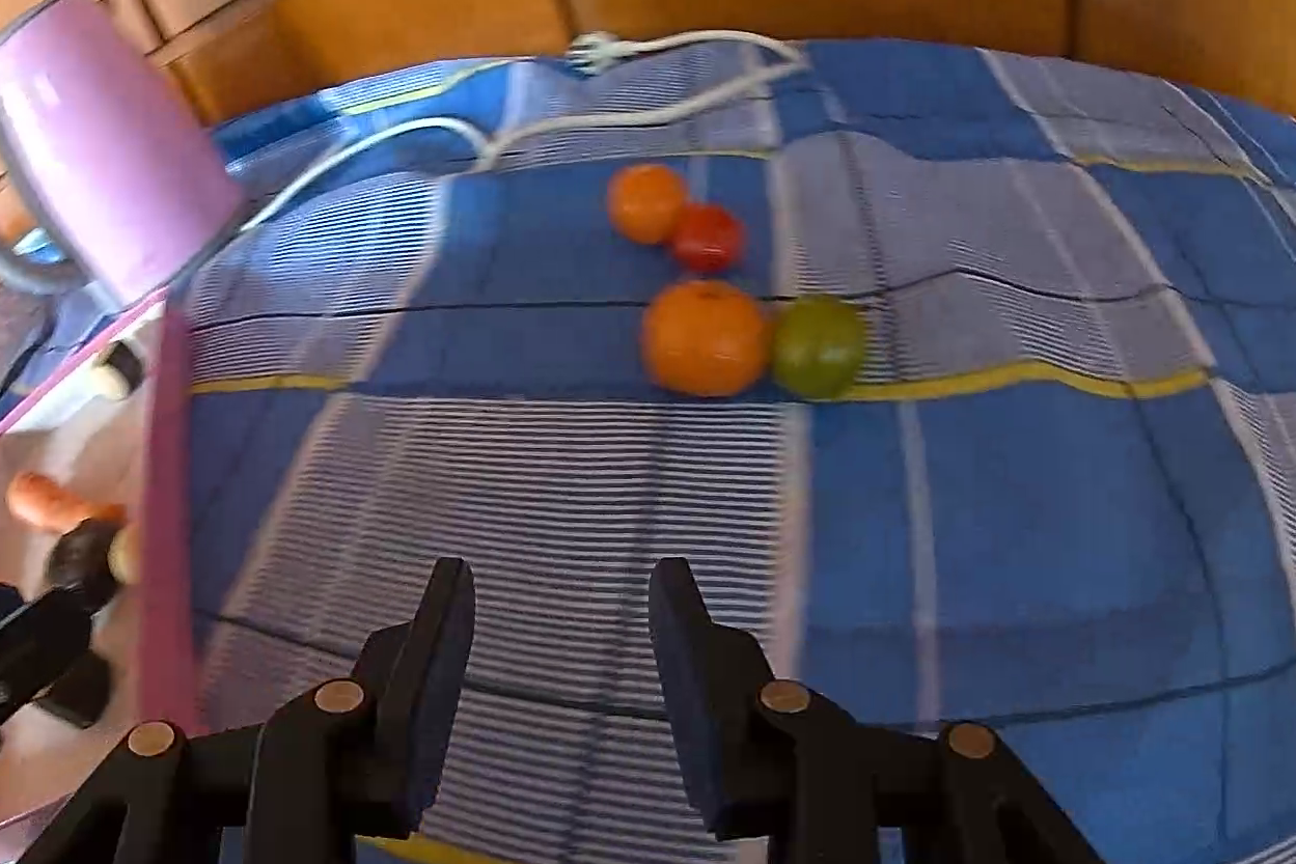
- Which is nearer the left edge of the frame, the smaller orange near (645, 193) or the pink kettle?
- the pink kettle
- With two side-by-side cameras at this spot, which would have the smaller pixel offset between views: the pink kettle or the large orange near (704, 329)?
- the pink kettle
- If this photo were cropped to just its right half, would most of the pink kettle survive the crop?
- no
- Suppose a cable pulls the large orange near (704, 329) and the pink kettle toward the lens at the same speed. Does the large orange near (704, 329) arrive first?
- yes
